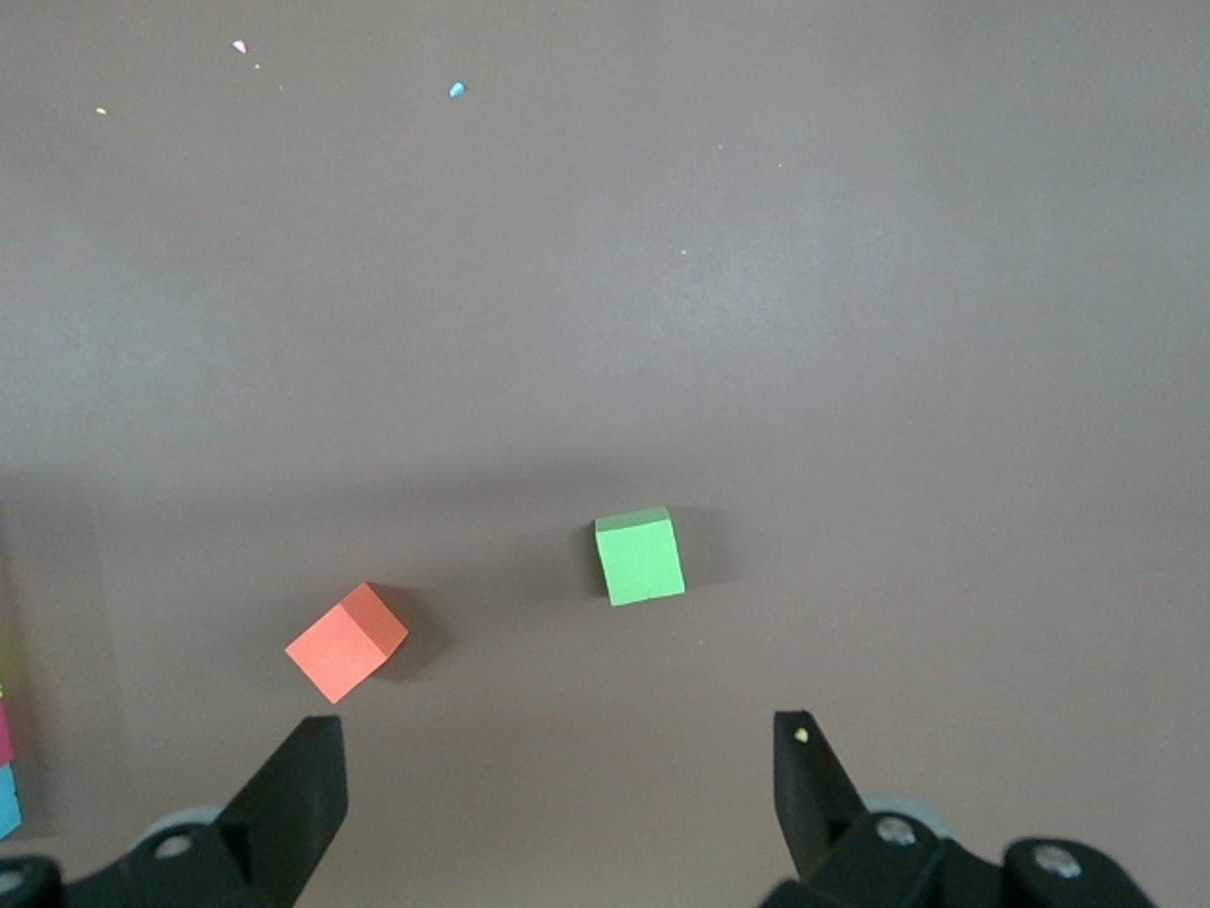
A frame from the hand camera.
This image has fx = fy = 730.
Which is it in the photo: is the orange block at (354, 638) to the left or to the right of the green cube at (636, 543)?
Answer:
left
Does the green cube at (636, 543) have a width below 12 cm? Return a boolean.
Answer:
true
